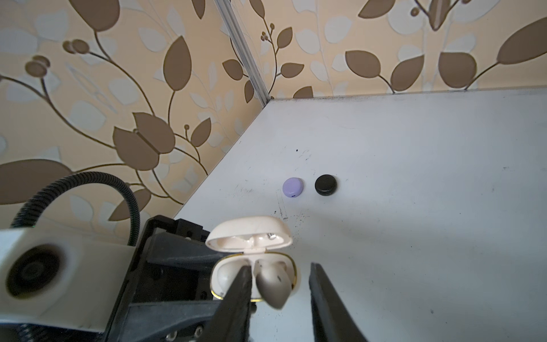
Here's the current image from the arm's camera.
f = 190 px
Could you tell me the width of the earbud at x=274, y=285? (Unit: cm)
1.8 centimetres.
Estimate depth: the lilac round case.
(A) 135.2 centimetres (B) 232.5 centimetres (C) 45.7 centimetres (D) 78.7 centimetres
C
